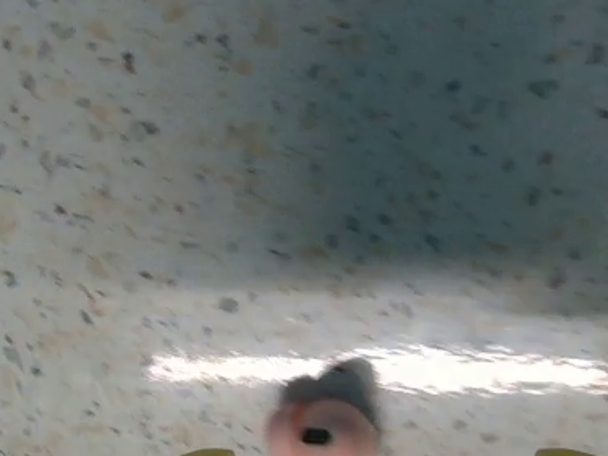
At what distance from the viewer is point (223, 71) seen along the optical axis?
0.113 meters

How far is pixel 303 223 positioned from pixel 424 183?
0.077ft

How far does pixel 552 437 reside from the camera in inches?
4.71

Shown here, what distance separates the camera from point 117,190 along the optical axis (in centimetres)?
12.4

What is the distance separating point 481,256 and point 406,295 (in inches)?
0.62

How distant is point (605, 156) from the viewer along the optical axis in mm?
102

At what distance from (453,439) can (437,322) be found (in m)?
0.026

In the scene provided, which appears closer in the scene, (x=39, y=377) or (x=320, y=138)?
(x=320, y=138)

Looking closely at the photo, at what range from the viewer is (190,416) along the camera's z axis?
13.6cm

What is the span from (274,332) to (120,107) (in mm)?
51

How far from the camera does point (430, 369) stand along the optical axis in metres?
0.121

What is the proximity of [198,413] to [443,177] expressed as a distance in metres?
0.072

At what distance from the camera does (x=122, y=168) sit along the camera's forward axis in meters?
0.122

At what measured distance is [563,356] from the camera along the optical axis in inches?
4.51

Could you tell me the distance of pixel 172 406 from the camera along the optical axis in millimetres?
136

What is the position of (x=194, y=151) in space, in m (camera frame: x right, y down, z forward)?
(-0.019, -0.014, 0.118)

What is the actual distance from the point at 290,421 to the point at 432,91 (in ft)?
0.220

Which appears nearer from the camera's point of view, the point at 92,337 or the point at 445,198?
the point at 445,198

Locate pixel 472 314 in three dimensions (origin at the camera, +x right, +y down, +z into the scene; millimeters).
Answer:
(32, 16, 116)

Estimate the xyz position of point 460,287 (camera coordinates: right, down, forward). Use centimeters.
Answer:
(2.9, 1.1, 11.5)
